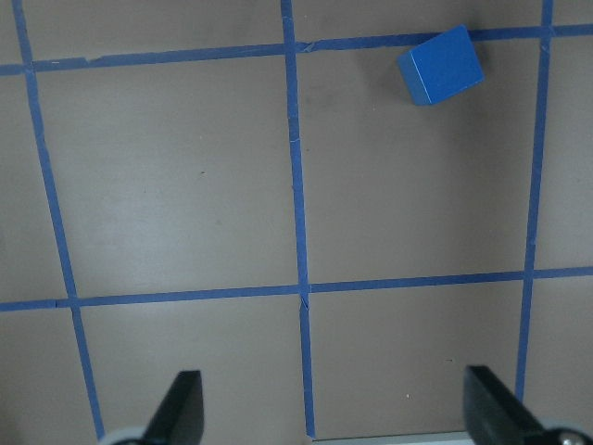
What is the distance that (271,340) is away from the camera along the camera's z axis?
47.2 centimetres

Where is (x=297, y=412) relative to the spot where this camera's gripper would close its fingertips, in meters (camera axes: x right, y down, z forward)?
(-0.012, 0.160, 0.335)

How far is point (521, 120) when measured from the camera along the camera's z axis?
1.357 ft

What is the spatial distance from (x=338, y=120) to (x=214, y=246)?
17.8 centimetres

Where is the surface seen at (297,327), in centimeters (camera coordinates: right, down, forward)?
(-0.1, 11.4, 46.8)

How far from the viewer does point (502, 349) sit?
18.73 inches

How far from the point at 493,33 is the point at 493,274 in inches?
9.34

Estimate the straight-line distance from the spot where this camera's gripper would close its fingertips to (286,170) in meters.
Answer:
0.287

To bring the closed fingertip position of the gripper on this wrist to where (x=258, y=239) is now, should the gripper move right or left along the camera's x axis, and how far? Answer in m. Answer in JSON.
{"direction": "left", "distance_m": 0.053}

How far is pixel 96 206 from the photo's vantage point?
17.04 inches

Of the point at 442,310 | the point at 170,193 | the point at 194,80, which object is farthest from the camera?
the point at 442,310

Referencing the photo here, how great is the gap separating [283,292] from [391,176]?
164mm

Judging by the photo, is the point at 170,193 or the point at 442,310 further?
the point at 442,310

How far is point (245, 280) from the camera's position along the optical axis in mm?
454

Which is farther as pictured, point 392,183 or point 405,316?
point 405,316

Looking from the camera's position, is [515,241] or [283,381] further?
[283,381]

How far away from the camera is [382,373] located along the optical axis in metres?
0.482

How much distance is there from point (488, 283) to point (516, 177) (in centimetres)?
11.3

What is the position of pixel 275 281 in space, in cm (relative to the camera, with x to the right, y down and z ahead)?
(-2.4, 6.2, 45.4)

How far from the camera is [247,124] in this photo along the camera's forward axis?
1.358ft

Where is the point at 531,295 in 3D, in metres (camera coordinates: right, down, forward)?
(0.249, 0.078, 0.460)

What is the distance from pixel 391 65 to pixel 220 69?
16.0 cm

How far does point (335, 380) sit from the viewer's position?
19.07 inches

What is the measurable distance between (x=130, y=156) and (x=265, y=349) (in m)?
0.247

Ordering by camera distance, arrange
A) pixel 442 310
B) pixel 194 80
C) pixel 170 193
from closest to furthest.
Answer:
pixel 194 80 → pixel 170 193 → pixel 442 310

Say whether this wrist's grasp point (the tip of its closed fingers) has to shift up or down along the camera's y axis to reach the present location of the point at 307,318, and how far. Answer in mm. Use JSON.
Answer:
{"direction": "down", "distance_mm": 46}

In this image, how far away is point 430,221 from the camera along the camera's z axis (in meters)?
0.439
